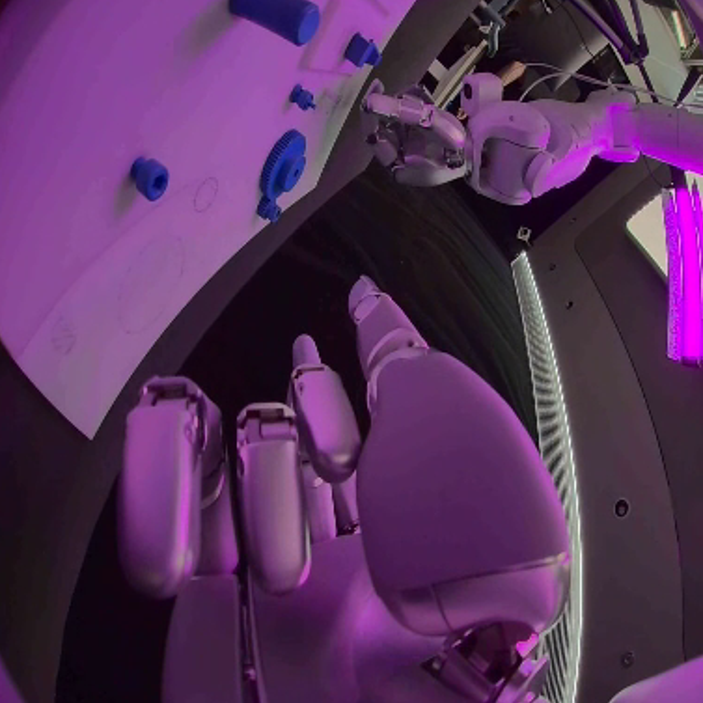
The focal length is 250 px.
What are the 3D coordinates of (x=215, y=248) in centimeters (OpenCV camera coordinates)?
(-12.8, -7.9, 21.4)

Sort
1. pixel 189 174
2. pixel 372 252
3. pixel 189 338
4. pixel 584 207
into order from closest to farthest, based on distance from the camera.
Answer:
pixel 189 174, pixel 189 338, pixel 372 252, pixel 584 207

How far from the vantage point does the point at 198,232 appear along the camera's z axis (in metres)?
0.174

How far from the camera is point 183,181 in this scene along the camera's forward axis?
5.03 inches

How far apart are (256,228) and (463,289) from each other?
1497mm

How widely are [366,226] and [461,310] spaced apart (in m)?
0.675

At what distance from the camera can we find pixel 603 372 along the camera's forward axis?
3.773ft

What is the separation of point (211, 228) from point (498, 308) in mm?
2046

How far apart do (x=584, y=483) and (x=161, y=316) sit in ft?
5.920

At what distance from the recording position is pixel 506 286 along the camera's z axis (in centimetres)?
214.4

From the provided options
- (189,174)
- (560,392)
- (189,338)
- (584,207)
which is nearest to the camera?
(189,174)

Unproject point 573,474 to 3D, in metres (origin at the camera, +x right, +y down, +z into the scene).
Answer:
(1.305, 0.555, 1.036)

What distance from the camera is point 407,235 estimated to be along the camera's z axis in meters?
1.368

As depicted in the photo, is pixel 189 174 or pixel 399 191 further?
pixel 399 191

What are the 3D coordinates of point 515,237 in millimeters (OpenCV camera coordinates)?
(1846, -1102, 2418)

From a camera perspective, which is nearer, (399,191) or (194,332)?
(194,332)

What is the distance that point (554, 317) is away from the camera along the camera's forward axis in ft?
5.698

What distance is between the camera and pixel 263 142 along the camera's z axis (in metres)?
0.185

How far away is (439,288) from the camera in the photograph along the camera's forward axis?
1333 mm

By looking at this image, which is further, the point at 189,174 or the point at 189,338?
the point at 189,338

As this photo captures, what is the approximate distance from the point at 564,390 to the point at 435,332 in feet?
3.845

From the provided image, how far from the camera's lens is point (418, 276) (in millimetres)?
1250

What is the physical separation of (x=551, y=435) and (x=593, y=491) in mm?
435
